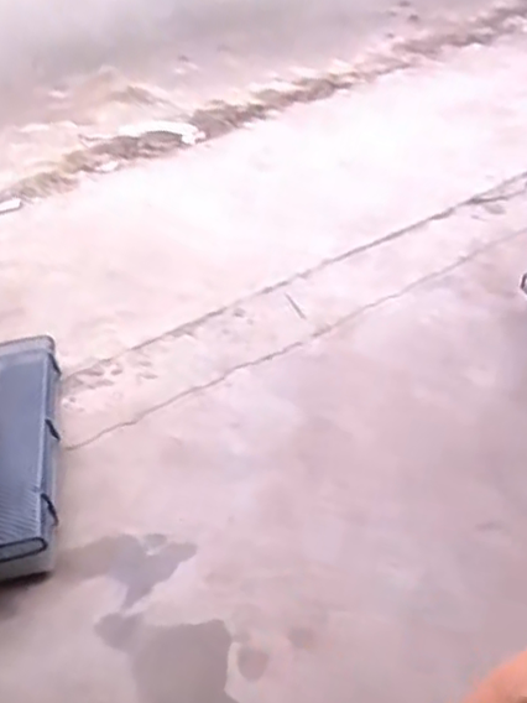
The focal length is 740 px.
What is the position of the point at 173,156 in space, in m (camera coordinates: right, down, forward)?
(-0.332, -0.723, 2.861)

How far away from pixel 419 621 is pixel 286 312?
90.4cm

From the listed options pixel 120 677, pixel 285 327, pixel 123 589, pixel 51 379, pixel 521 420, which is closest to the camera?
pixel 120 677

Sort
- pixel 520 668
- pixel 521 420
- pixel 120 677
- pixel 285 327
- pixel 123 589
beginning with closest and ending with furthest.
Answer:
pixel 520 668 < pixel 120 677 < pixel 123 589 < pixel 521 420 < pixel 285 327

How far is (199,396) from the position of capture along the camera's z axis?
1.65 metres

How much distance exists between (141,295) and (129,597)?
883mm

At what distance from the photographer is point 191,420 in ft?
5.28

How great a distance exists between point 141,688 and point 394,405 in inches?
29.80

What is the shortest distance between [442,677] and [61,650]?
0.62 meters

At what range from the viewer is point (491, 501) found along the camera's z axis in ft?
4.52

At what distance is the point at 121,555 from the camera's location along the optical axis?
1341 millimetres

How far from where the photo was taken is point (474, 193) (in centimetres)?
219.7

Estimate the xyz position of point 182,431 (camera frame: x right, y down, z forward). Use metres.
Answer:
(-0.174, 0.173, 1.600)

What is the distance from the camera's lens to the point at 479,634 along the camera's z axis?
1192 mm

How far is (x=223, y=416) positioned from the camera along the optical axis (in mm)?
1599

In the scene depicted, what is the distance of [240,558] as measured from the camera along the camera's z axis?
1.30 meters

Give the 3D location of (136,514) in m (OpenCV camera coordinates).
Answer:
(-0.246, 0.317, 1.439)

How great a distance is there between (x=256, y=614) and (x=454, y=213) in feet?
4.49

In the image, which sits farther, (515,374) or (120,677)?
(515,374)

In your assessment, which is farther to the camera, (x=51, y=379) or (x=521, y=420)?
(x=51, y=379)

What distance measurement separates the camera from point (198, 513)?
4.722 ft

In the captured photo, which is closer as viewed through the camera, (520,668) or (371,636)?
(520,668)

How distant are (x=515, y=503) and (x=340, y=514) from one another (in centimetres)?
33.3
